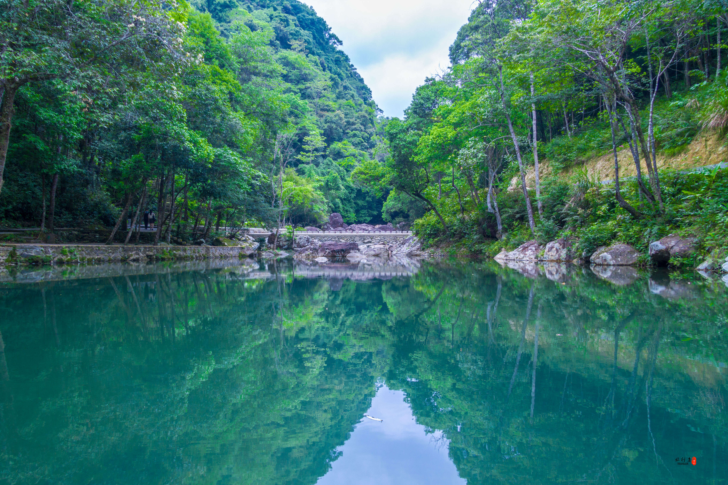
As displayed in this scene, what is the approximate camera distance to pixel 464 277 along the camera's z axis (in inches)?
347

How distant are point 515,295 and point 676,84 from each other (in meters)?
15.5

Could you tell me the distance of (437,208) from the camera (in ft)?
73.6

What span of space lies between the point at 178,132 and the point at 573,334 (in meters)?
11.6

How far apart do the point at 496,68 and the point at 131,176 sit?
556 inches

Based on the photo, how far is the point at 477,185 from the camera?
20250 millimetres

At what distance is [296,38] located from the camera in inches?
2437

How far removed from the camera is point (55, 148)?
11492 millimetres

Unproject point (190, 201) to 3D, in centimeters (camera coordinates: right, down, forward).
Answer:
(-903, -213, 1914)

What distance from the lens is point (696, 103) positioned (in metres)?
11.1

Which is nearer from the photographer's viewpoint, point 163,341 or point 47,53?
point 163,341

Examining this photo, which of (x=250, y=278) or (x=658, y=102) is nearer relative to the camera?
(x=250, y=278)

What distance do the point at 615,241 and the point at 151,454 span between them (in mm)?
11780

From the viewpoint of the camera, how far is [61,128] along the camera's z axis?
9328mm

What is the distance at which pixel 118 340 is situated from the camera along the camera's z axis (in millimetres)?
3158

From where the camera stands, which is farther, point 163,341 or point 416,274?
point 416,274

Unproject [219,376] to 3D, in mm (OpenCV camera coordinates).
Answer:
(-928, 866, 2371)

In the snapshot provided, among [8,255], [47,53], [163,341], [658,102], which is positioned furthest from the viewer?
[658,102]

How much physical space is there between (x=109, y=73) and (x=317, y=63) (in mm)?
58937

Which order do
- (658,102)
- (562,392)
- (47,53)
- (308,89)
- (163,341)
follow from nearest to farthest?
(562,392) < (163,341) < (47,53) < (658,102) < (308,89)

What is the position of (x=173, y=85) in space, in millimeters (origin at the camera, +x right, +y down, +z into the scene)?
(-4614, -3800, 8922)

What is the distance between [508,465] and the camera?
1481mm

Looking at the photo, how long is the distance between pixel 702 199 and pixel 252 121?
17266 millimetres
